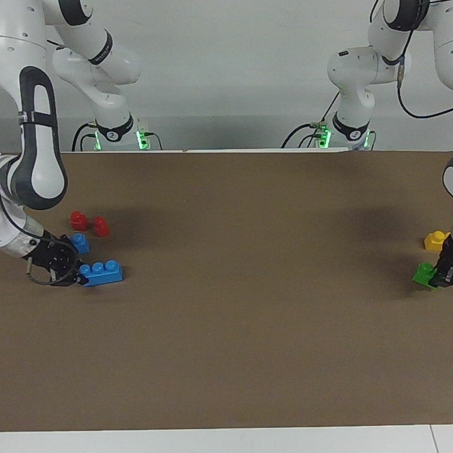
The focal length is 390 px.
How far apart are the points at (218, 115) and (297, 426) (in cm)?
148.6
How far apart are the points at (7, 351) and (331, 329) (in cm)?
73.7
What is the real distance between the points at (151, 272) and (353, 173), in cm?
68.0
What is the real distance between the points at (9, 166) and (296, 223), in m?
0.703
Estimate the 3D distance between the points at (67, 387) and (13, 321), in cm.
21.6
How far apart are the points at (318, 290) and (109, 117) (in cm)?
83.7
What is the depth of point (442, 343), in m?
0.893
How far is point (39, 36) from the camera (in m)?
0.730
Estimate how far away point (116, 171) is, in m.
1.188
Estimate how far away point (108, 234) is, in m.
1.046
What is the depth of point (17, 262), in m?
0.995
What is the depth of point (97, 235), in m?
1.042
